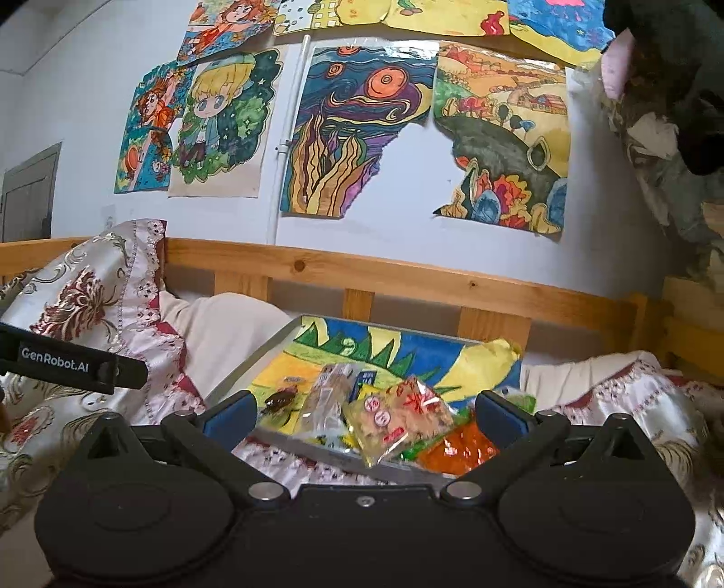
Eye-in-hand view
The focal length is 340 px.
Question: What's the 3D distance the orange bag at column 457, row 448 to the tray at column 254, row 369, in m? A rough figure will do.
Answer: Around 0.30 meters.

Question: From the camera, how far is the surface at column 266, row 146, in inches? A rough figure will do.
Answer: The depth is 24 inches.

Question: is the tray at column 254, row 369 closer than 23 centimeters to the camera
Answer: no

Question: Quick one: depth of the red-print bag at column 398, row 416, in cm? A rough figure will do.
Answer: Estimated at 31 centimeters.

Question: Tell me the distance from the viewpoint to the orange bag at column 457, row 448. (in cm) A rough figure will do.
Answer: About 30 centimeters from the camera.

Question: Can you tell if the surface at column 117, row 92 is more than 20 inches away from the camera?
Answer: yes

